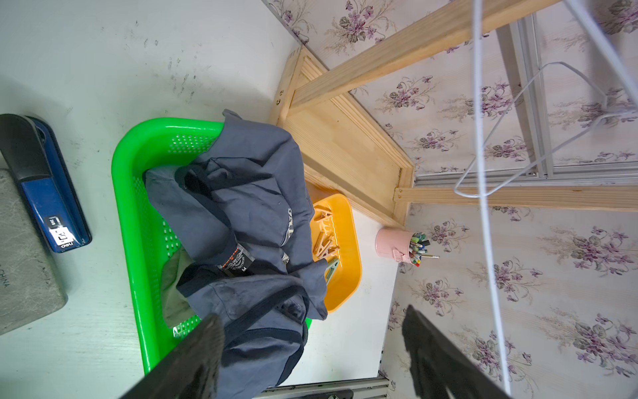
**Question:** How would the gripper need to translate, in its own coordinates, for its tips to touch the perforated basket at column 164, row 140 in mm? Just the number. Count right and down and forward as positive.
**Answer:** -199, -17, 233

